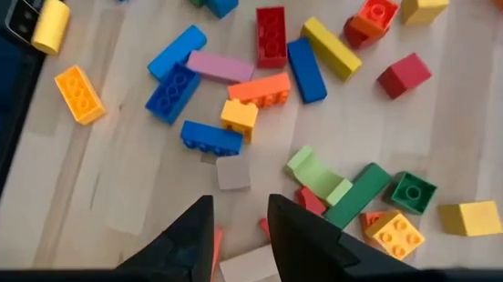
Operator: To centre the dark green block near column 410, row 195 in the photo, should the camera be panned left or right?
Robot: right
Operator: Which piece, right or left, would the dark green block near column 410, row 195 land in if the picture were sliced top to bottom at a point between the dark green block near column 410, row 195 and the pale grey block near column 232, row 167?
Robot: right
